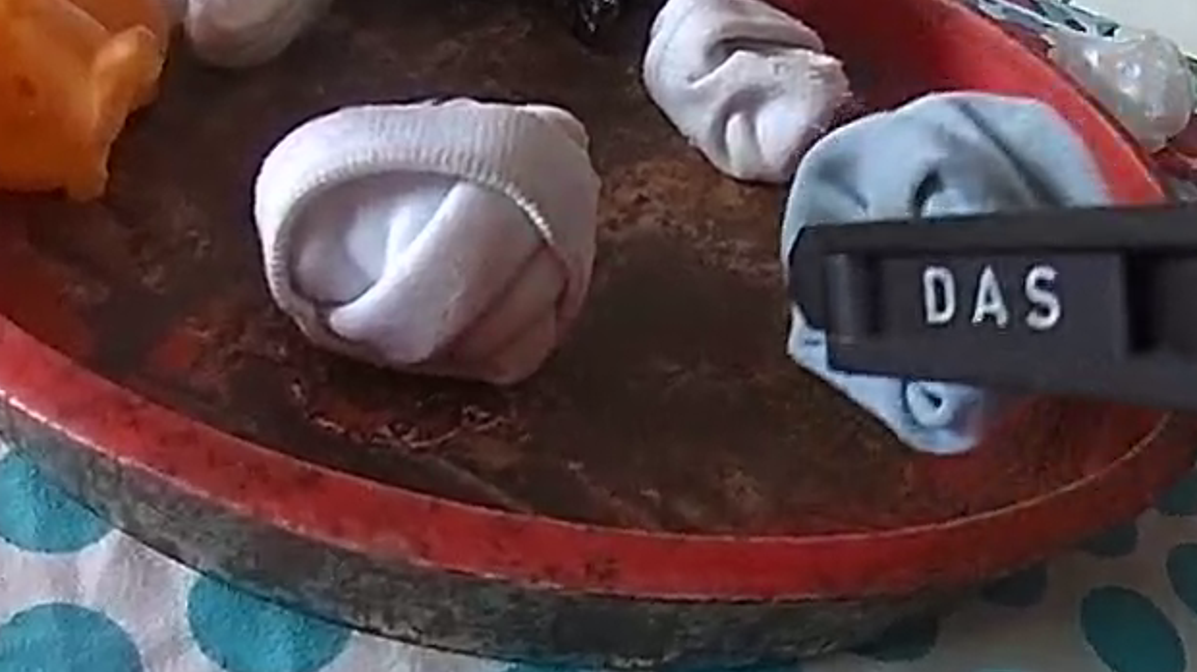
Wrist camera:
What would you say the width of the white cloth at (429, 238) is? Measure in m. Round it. My estimate is 0.06 metres.
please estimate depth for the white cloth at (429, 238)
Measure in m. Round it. About 0.19 metres.
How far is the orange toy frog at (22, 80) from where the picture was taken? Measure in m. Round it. Around 0.19 metres.
